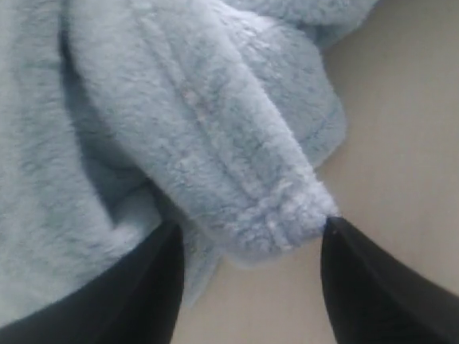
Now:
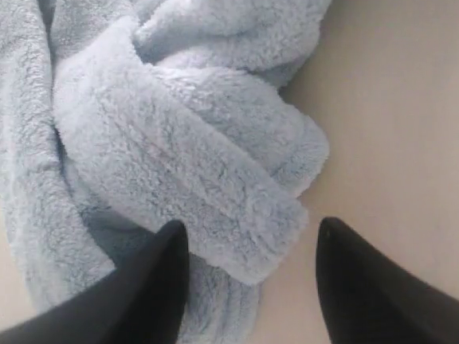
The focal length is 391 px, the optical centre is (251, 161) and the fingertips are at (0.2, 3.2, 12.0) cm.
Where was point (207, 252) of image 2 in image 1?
[206, 224]
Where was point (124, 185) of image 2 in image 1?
[141, 122]
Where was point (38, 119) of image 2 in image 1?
[53, 6]
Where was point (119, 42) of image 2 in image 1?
out of view
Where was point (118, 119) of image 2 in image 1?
[160, 47]
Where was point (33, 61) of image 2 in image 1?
out of view
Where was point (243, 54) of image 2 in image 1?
[302, 7]
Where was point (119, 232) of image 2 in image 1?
[107, 166]
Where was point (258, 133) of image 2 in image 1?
[298, 101]
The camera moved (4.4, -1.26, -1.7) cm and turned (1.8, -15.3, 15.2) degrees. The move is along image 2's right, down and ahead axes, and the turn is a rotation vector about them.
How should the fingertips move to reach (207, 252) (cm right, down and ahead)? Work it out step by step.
Match in image 1: (206, 224)
Lens distortion: small
Corrected for the turn = (206, 224) rotated by (-1.8, 15.3, -15.2) degrees = (330, 233)
Disparity in x = 330 − 207 = 123 px
Pixels from centre = 330 − 251 = 79 px
Depth = (focal length × move right − pixels from centre × move ahead) / disparity = (391 × 4.4 − 79 × (-1.7)) / 123 = (1720.4 − (-134.3)) / 123 = 1854.7 / 123 = 15.1 cm
Right of the camera = (x − centre x) × depth / focal length = (207 − 251) × 15.1 / 391 = -1.7 cm
Down from the camera = (y − centre y) × depth / focal length = (252 − 161) × 15.1 / 391 = 3.5 cm
Offset = (right, down, depth) − fingertips = (-1.7, 3.5, 15.1) − (0.2, 3.2, 12.0) = (-1.9, 0.3, 3.1) cm
Would the fingertips close on that exact spot? no
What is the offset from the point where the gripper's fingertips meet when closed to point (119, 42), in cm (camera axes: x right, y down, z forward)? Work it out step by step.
Match in image 1: out of view, so can't triangulate
Estimated depth ≈ 17.0 cm
Right of the camera = (x − centre x) × depth / focal length = (119 − 251) × 17.0 / 391 = -5.7 cm
Down from the camera = (y − centre y) × depth / focal length = (42 − 161) × 17.0 / 391 = -5.2 cm
Offset = (right, down, depth) − fingertips = (-5.7, -5.2, 17.0) − (0.2, 3.2, 12.0) = (-5.9, -8.4, 5.0) cm
Would the fingertips close on that exact spot? no
